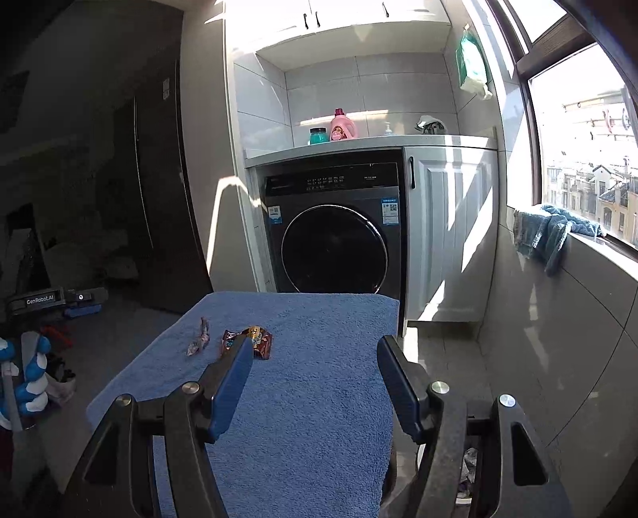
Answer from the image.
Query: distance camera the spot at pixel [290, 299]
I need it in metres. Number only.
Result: 0.700
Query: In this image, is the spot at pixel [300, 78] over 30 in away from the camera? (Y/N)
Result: Y
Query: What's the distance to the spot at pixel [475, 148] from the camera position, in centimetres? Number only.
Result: 70.7
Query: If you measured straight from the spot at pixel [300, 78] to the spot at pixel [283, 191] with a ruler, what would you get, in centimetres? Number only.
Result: 105.2
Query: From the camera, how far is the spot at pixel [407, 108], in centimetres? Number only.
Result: 118.9
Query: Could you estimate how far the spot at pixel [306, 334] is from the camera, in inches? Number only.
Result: 21.1
